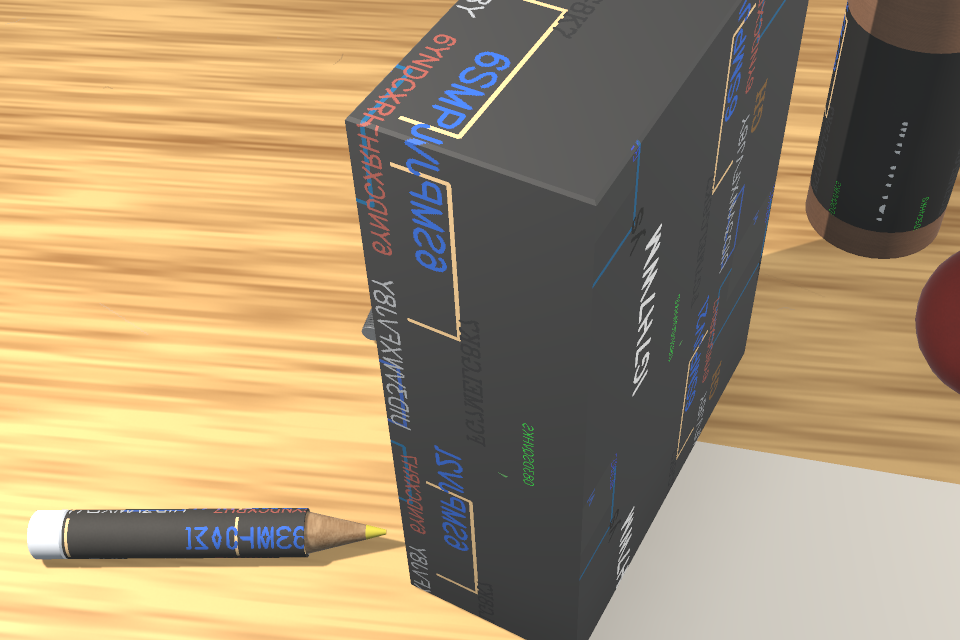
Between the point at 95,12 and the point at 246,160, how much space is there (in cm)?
15.0

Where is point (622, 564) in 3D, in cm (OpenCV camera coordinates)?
(4.7, 8.0, 42.5)

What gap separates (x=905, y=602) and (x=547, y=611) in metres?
0.122

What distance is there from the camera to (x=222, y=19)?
65.7 centimetres

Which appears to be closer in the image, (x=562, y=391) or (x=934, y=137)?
(x=562, y=391)

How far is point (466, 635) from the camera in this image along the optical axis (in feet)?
1.385

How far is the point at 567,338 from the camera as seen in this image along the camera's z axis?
29.9cm

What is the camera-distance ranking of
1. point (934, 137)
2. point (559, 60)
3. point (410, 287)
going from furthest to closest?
point (934, 137) > point (410, 287) > point (559, 60)

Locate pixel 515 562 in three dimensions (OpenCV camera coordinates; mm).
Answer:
(11, 72, 386)

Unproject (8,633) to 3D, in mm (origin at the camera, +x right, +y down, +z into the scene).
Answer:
(-156, 104, 428)

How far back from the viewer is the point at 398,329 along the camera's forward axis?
33.2 centimetres

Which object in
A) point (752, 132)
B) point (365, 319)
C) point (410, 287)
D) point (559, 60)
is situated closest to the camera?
point (559, 60)

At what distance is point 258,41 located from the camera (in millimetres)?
644

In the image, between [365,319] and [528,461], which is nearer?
[528,461]

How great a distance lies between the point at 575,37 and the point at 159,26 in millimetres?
407

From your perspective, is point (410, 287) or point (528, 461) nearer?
point (410, 287)

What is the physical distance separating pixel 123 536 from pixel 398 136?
21.6 cm

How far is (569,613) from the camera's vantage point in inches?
15.41

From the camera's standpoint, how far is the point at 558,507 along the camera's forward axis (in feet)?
1.157

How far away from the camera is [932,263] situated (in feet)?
1.728

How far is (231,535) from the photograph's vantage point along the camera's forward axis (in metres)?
0.433

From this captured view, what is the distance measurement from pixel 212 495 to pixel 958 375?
10.54 inches

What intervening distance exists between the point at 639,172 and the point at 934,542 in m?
0.223
